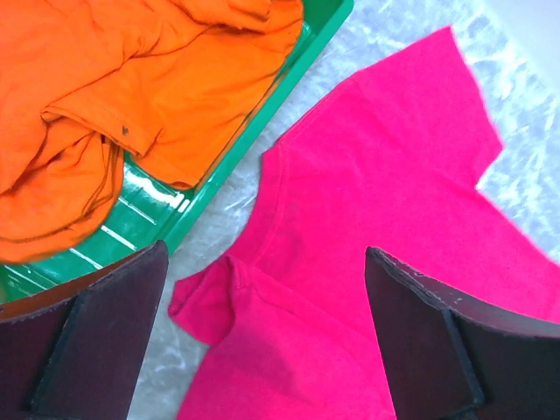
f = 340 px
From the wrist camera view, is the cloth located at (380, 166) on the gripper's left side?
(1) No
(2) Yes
1
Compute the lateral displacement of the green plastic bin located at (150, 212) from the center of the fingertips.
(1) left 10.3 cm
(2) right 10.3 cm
1
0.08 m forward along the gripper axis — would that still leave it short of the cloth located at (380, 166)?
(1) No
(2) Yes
2
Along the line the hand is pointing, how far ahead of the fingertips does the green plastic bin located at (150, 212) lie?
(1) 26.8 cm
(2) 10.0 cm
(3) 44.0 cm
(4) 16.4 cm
2
